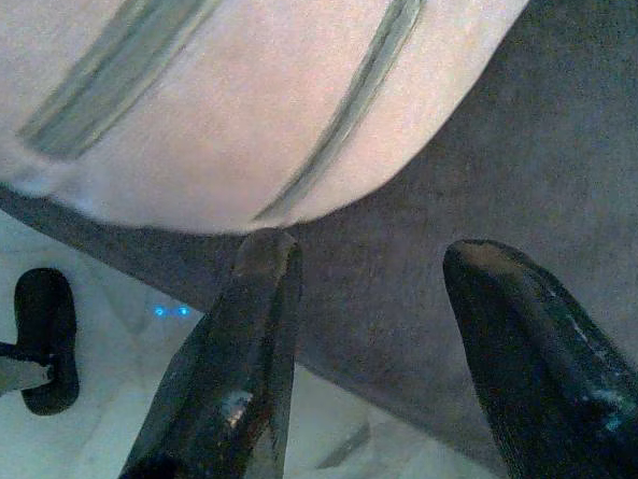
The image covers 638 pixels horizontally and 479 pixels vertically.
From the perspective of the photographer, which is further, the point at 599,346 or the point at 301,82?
the point at 301,82

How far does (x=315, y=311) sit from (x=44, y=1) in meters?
0.19

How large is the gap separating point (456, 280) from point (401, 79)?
61mm

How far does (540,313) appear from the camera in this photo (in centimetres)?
6.7

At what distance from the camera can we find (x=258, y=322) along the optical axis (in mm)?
66

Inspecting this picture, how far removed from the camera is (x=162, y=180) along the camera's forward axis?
11.2 centimetres

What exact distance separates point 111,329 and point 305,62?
0.60 metres

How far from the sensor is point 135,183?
11.1cm

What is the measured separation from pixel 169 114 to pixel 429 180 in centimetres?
15.2

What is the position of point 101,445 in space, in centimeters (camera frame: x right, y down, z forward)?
(-30.1, 28.5, 60.8)

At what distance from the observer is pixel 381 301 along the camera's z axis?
0.23 m

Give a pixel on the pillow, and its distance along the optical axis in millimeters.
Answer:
(242, 83), 98 millimeters

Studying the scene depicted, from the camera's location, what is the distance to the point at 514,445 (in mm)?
75

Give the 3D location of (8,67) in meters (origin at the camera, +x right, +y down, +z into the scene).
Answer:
(-0.061, -0.034, 0.085)

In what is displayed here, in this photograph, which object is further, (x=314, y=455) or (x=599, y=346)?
(x=314, y=455)

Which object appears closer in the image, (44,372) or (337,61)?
(337,61)

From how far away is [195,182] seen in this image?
0.12 m

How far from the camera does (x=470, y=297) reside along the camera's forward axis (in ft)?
0.29
